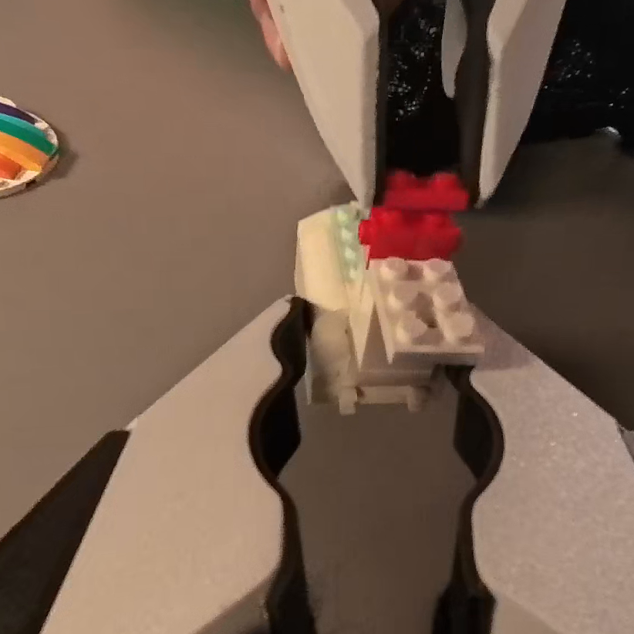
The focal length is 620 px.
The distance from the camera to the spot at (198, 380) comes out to 4.2 inches.
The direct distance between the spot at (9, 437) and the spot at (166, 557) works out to 5.1 inches.
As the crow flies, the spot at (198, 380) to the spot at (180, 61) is 11.0 inches.
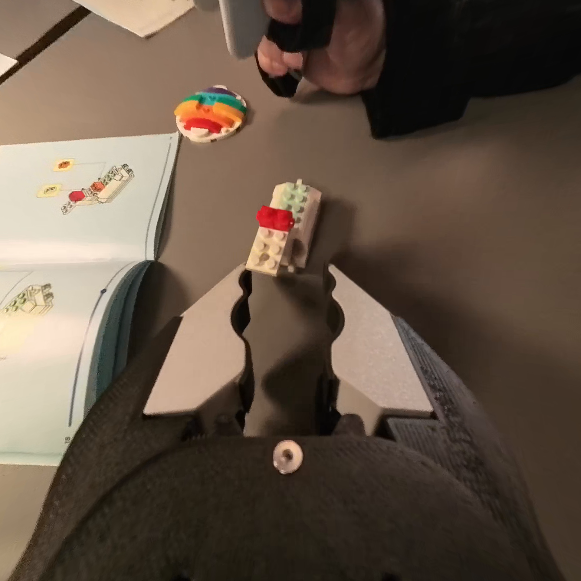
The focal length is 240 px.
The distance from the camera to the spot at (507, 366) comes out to 5.3 inches.
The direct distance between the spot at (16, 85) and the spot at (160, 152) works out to 8.3 inches.
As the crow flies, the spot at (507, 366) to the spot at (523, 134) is 7.2 inches.
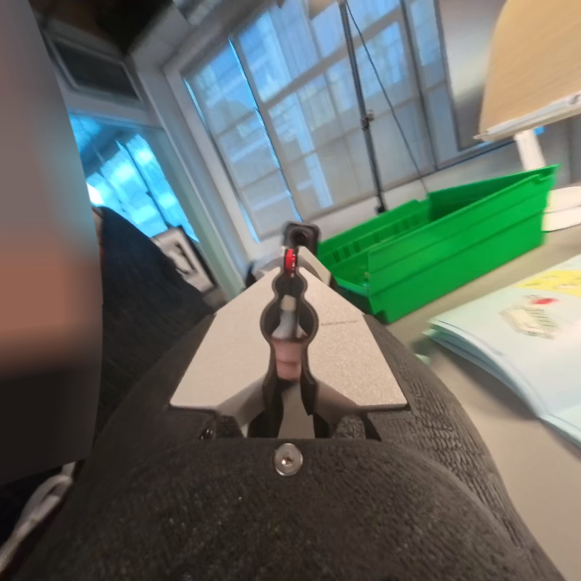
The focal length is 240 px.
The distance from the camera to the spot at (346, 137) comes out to 101.1 inches.
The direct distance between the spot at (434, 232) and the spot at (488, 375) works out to 6.5 inches.
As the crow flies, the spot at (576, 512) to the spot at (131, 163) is 168.9 inches.
